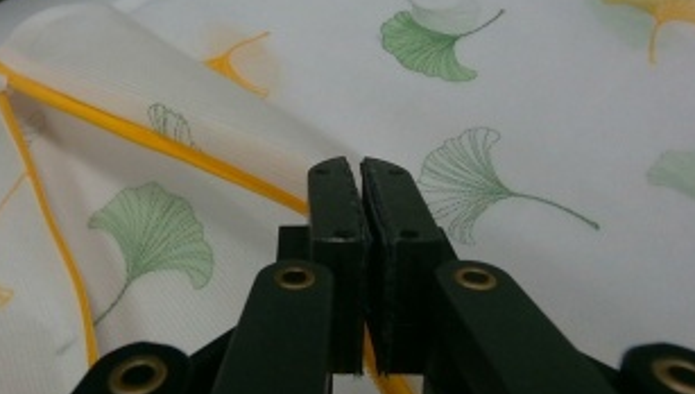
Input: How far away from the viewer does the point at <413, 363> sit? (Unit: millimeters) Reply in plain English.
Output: Looks like 81mm.
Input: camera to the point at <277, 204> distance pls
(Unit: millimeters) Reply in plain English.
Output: About 173mm.
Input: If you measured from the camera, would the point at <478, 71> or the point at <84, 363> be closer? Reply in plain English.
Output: The point at <84, 363> is the nearer one.
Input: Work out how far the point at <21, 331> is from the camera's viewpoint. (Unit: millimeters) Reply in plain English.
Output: It's 146mm away.
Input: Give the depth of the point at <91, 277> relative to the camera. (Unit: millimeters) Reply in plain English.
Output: The camera is 157mm from the point at <91, 277>.
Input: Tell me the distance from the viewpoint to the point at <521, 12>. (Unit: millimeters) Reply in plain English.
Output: I'd say 236mm.
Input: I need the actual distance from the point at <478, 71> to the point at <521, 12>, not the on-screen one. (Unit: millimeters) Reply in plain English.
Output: Straight line: 48mm.
